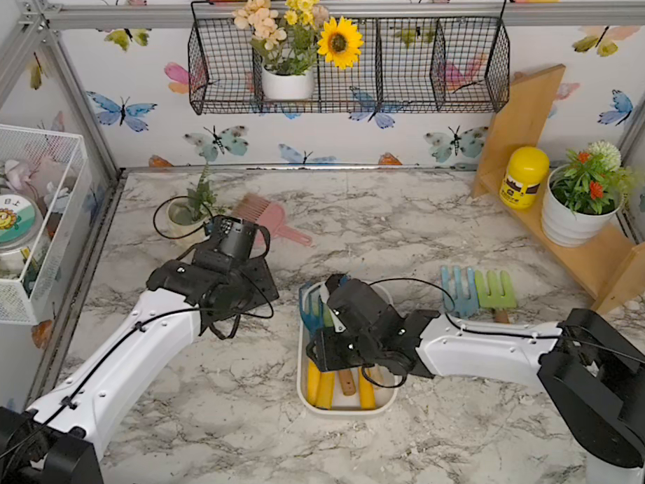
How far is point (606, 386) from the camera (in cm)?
51.9
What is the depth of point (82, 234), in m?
1.174
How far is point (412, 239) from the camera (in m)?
1.114
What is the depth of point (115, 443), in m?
0.847
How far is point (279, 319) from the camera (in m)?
0.995
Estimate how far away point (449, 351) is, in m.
0.614
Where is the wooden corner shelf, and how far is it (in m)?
(604, 272), 0.956 m
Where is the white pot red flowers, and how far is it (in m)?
(583, 192), 0.885 m
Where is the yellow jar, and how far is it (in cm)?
(528, 165), 99.5 cm
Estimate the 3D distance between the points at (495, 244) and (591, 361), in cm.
57.9
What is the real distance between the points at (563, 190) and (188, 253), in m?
0.644
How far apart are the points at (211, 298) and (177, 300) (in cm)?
4.2
